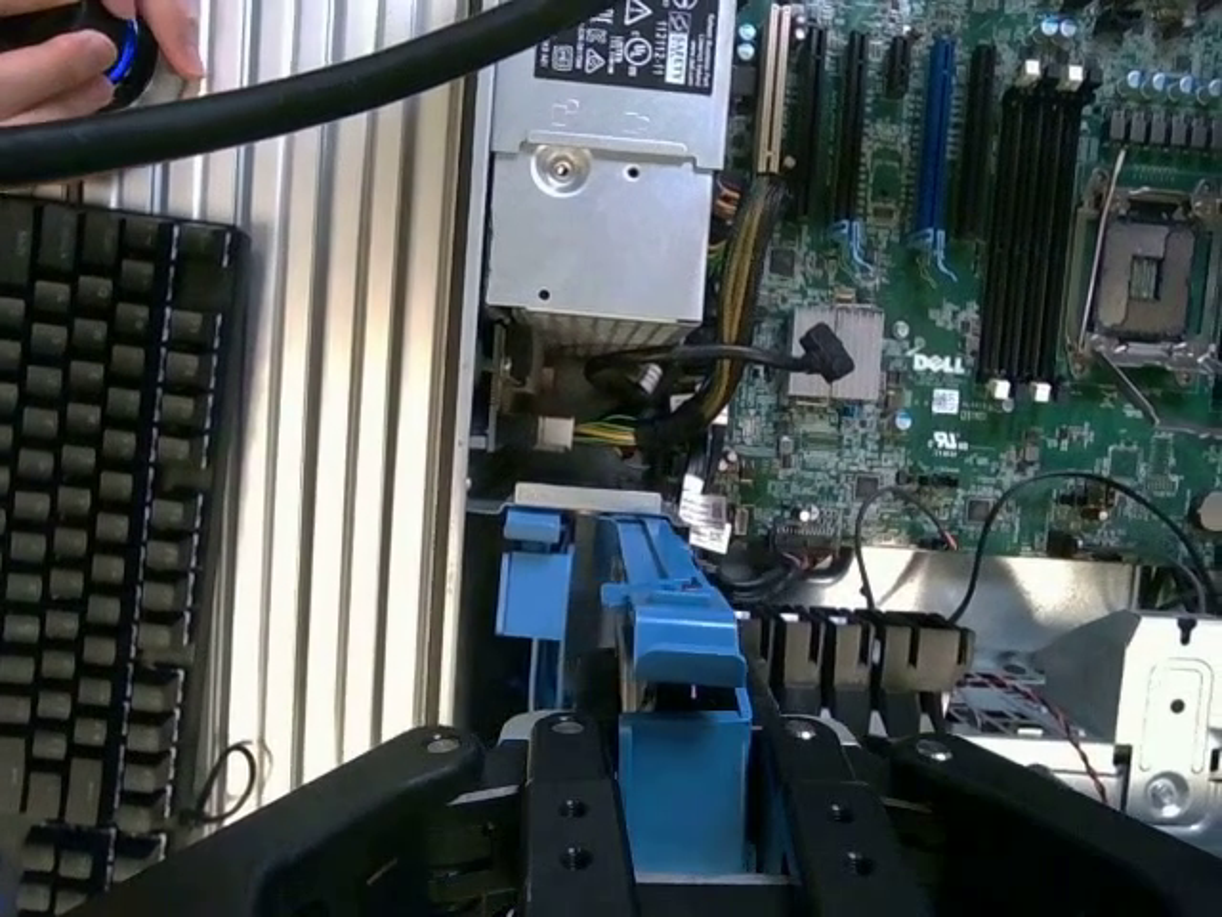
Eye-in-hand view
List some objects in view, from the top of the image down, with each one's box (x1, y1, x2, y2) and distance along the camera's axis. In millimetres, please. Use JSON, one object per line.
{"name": "green motherboard", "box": [718, 0, 1222, 558], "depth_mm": 357}
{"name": "silver power supply", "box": [487, 0, 735, 353], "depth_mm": 210}
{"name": "black keyboard", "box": [0, 197, 248, 915], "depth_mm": 337}

